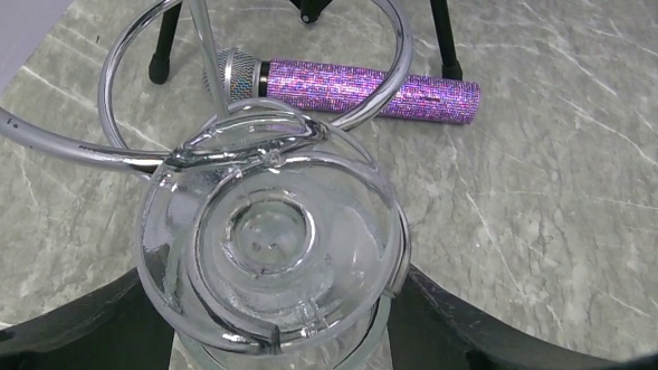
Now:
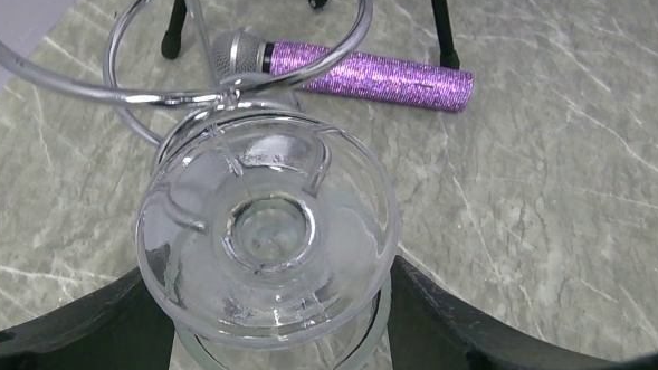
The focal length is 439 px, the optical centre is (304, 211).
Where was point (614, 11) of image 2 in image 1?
[611, 13]
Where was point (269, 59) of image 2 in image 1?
[266, 79]
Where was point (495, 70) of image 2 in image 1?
[498, 79]
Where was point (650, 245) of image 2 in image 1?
out of view
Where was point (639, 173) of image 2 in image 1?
[655, 178]
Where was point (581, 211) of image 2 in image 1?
[601, 222]
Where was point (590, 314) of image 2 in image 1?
[623, 331]
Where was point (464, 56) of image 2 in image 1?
[465, 66]
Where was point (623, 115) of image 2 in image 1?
[633, 119]
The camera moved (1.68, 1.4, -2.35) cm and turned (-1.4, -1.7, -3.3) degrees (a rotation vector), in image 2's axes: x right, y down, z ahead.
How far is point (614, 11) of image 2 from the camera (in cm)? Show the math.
Match in image 1: (611, 13)
Lens distortion: small
Without the rotation = (611, 13) rotated by (1.4, 1.7, 3.3) degrees = (646, 14)
Parallax in x = 646 - 614 = 32 px
Pixels from centre = 646 - 304 = 342 px
Depth = (focal length * move right - pixels from centre * move ahead) / parallax = (439 * 1.68 - 342 * (-2.35)) / 32 = (737.52 - (-803.7)) / 32 = 1541.22 / 32 = 48.2 cm
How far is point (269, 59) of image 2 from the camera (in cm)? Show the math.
Match in image 1: (266, 79)
Lens distortion: small
Without the rotation = (266, 79) rotated by (1.4, 1.7, 3.3) degrees = (287, 66)
Parallax in x = 287 - 269 = 18 px
Pixels from centre = 287 - 304 = -17 px
Depth = (focal length * move right - pixels from centre * move ahead) / parallax = (439 * 1.68 - (-17) * (-2.35)) / 18 = (737.52 - 39.95) / 18 = 697.57 / 18 = 38.8 cm
